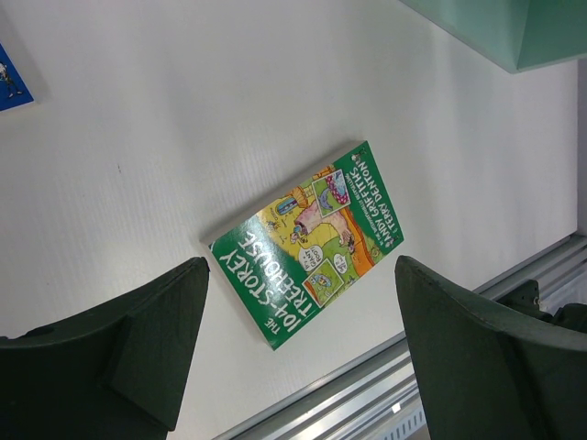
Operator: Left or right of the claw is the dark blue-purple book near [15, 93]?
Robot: left
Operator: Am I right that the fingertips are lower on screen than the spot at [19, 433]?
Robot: no
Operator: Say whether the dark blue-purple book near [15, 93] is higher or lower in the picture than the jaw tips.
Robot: higher
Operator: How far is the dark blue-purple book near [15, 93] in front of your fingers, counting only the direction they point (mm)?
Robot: 127
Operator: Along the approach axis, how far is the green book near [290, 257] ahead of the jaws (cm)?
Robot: 11.5
